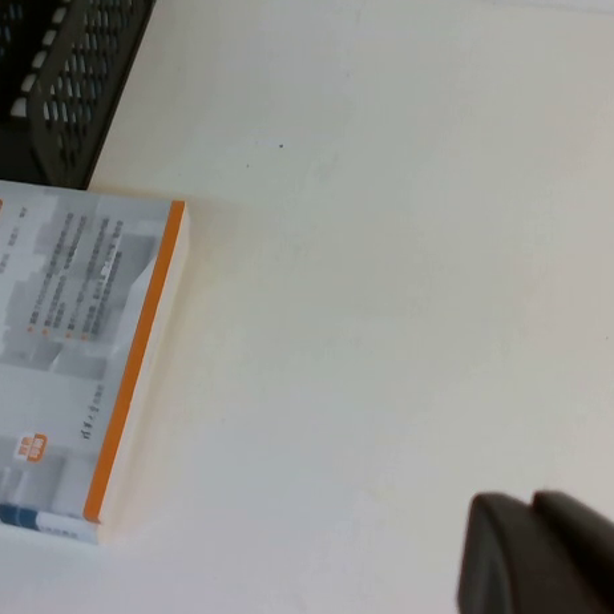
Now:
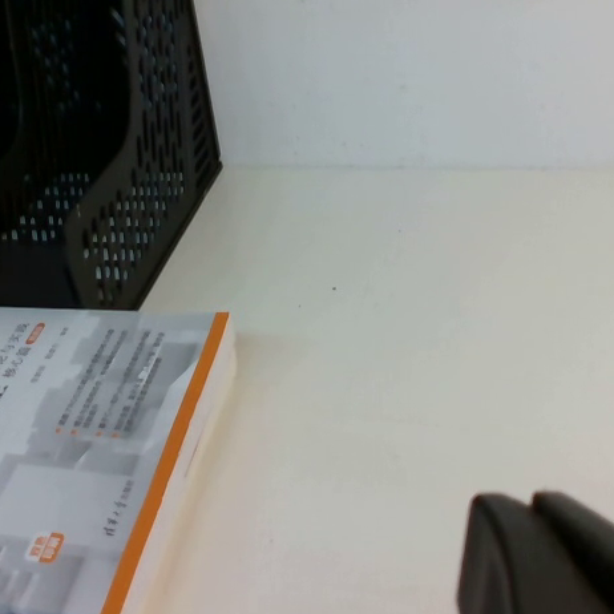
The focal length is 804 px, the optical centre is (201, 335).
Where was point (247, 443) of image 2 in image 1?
[199, 323]
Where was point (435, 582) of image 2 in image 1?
[352, 462]
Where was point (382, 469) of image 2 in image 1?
[316, 355]
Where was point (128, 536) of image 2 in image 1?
[102, 439]
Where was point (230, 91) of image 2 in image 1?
out of view
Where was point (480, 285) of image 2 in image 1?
[421, 153]
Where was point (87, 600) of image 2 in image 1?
[71, 496]
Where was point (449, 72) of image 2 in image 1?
out of view
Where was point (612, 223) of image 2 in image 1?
[553, 84]
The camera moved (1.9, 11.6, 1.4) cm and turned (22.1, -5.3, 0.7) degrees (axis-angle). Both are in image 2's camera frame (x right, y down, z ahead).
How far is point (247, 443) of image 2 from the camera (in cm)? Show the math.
In image 1: (199, 323)
Lens distortion: small
Without the rotation = (199, 323) rotated by (-22.1, 5.3, -0.7) degrees = (279, 648)
Shift in y = 648 - 443 = 205 px
Pixels from centre = 648 - 335 = 313 px
Depth = (focal length * move down - pixels from centre * move ahead) / shift = (804 * 11.6 - 313 * 1.4) / 205 = (9326.4 - 438.2) / 205 = 8888.2 / 205 = 43.4 cm
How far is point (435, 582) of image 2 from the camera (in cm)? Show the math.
In image 1: (352, 462)
Lens distortion: small
Without the rotation = (352, 462) rotated by (-22.1, 5.3, -0.7) degrees = (466, 825)
Shift in y = 825 - 582 = 243 px
Pixels from centre = 825 - 335 = 490 px
Depth = (focal length * move down - pixels from centre * move ahead) / shift = (804 * 11.6 - 490 * 1.4) / 243 = (9326.4 - 686) / 243 = 8640.4 / 243 = 35.6 cm
